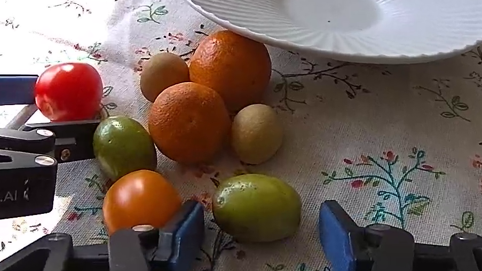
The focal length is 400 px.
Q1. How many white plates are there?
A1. There is one white plate.

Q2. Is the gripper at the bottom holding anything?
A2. It doesn't appear to be holding anything yet, but a green oval fruit sits between its open jaws.

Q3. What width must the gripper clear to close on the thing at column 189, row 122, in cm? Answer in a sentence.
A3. The breadth of the thing at column 189, row 122 is about 3.8 cm.

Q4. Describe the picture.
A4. Gripper jaws reach over assorted red, orange, green and brown round produce on a floral-patterned cloth, with part of a white plate at the top.

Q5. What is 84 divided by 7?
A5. It is 12.

